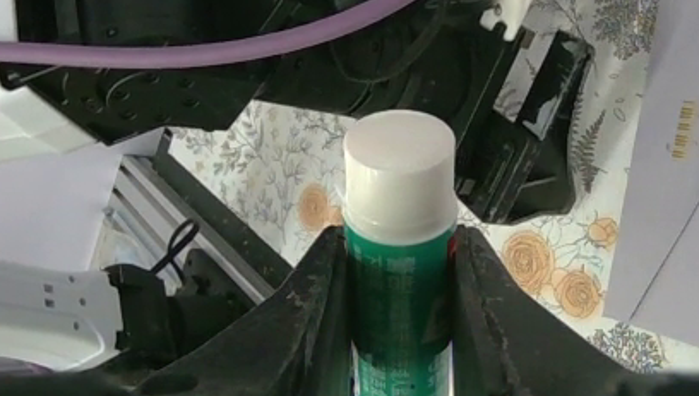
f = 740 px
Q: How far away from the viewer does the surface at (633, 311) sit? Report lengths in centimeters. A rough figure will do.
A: 40 centimeters
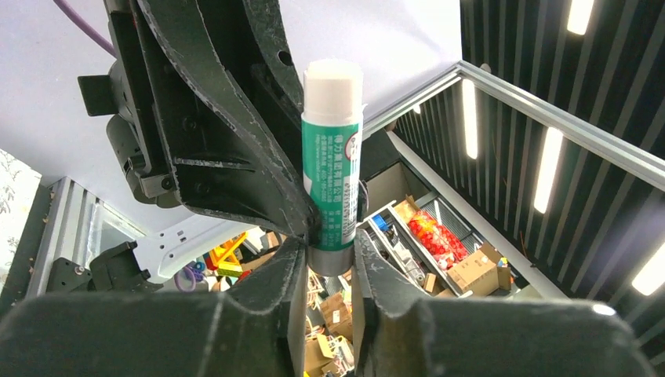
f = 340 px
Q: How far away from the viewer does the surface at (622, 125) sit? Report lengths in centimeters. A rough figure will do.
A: 228 centimeters
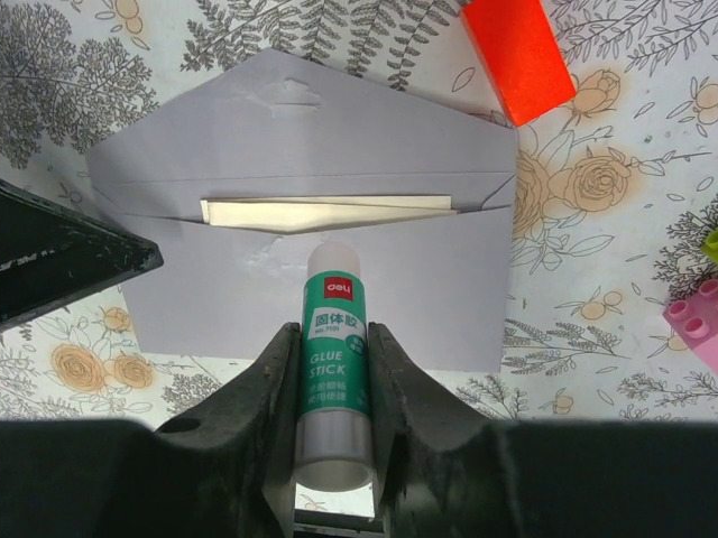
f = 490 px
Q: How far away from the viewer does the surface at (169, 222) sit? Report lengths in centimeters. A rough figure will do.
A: 26 centimeters
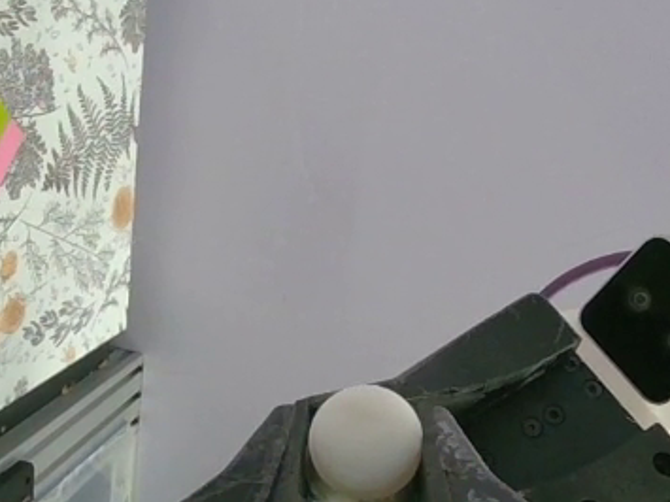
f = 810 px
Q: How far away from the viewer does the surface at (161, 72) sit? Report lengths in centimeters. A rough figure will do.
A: 77 centimeters
